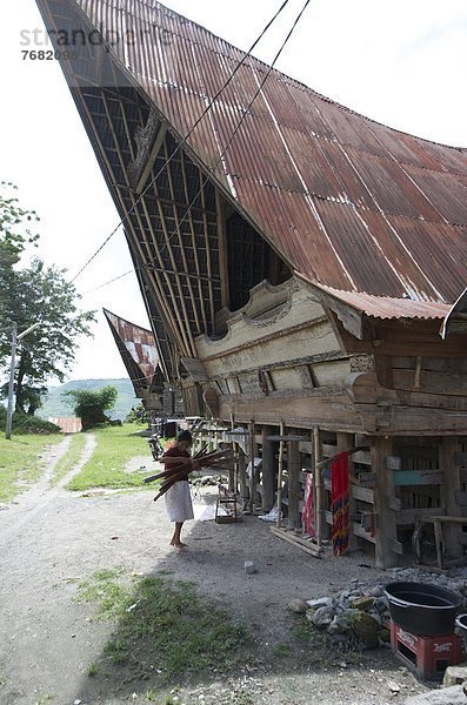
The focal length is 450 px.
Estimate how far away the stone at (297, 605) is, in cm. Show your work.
Opposite edges: (287, 607), (308, 607)
Actual size ≈ 23.0 cm
Size in pixels = 308 - 287 = 21 px
Depth = focal length × actual size / size in pixels = 450 × 23.0 / 21 = 492.9 cm
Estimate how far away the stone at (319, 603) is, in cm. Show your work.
Opposite edges: (307, 604), (332, 599)
Actual size ≈ 27.9 cm
Size in pixels = √((332 - 307)² + (604 - 599)²) = 25 px
Depth = focal length × actual size / size in pixels = 450 × 27.9 / 25 = 502.2 cm
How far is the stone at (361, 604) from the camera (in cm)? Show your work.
Opposite edges: (352, 603), (373, 603)
Actual size ≈ 22.5 cm
Size in pixels = 373 - 352 = 21 px
Depth = focal length × actual size / size in pixels = 450 × 22.5 / 21 = 482.1 cm
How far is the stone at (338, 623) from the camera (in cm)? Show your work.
Opposite edges: (341, 613), (341, 634)
Actual size ≈ 20.6 cm
Size in pixels = 634 - 613 = 21 px
Depth = focal length × actual size / size in pixels = 450 × 20.6 / 21 = 441.4 cm
